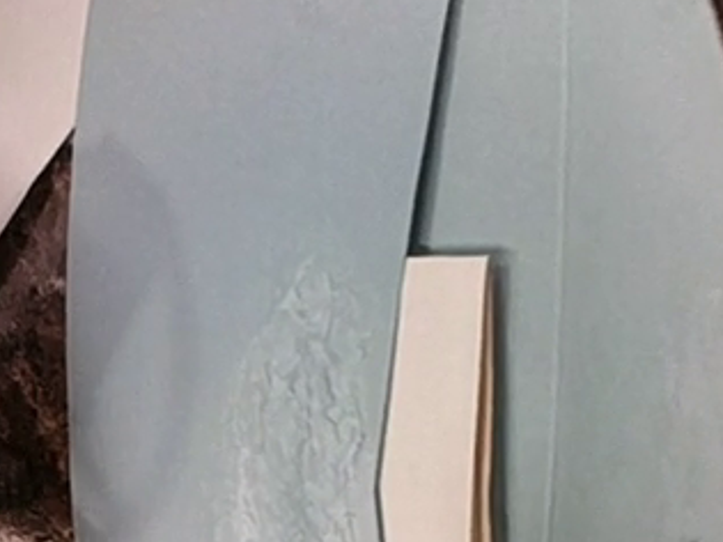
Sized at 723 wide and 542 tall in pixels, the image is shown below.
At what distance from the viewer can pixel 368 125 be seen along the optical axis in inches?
5.18

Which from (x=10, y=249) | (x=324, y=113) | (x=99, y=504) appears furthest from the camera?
(x=10, y=249)

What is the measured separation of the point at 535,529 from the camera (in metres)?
0.112

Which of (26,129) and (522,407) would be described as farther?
(26,129)

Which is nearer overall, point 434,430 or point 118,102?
point 434,430

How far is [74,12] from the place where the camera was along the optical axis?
177mm

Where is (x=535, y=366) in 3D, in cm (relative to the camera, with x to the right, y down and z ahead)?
(2.6, 1.4, 11.4)

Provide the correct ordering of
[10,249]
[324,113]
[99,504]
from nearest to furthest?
1. [324,113]
2. [99,504]
3. [10,249]

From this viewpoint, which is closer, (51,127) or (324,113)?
(324,113)

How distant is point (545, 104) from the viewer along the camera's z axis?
0.379 feet

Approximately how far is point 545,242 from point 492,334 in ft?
0.053

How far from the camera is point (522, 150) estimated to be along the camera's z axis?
117mm

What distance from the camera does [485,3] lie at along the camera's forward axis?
0.398ft

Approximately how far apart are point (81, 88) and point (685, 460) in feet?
0.486

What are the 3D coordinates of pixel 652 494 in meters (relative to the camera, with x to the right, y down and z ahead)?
(0.041, 0.031, 0.103)

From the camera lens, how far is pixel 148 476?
156mm

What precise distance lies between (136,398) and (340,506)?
0.173 ft

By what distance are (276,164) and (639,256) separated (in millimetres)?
67

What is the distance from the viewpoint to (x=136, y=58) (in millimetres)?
163

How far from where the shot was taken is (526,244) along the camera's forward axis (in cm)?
11.6

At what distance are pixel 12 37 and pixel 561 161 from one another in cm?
15.1

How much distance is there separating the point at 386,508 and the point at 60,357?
90 mm

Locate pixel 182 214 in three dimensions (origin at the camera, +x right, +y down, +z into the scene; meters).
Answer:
(-0.035, -0.011, 0.153)
